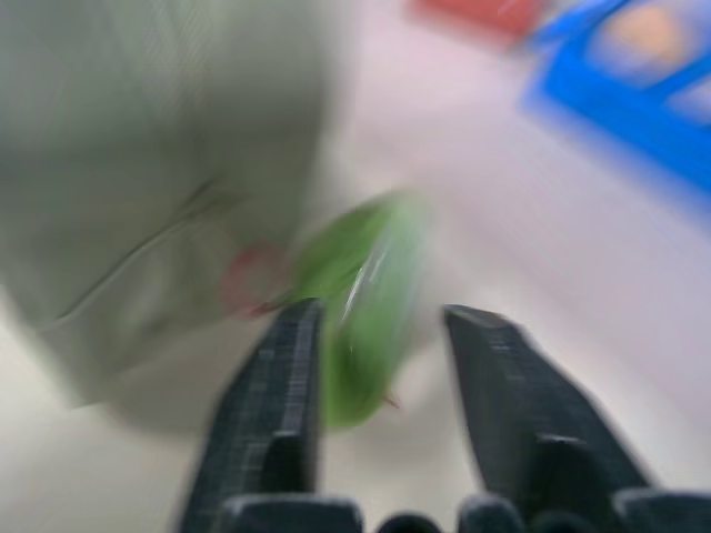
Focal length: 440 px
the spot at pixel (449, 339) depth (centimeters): 9.9
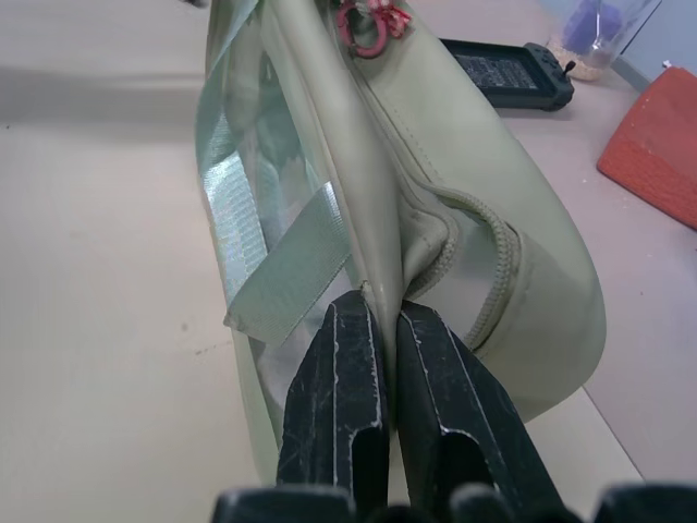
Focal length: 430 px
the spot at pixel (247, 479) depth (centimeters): 19.7
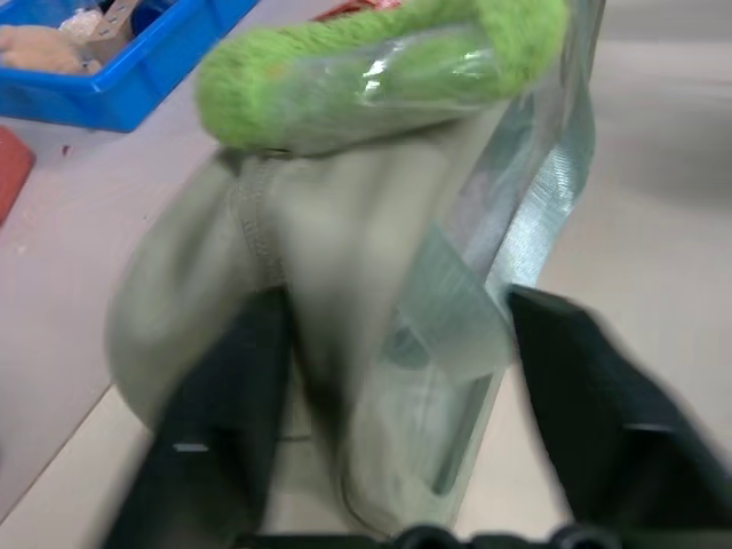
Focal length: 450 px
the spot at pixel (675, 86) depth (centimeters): 33.2
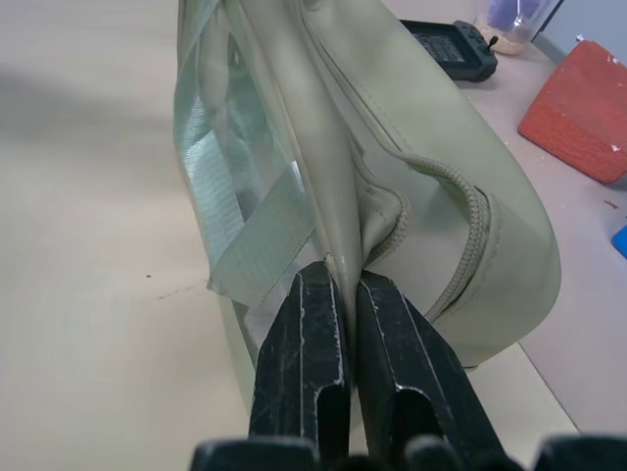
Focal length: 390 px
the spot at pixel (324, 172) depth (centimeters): 9.7
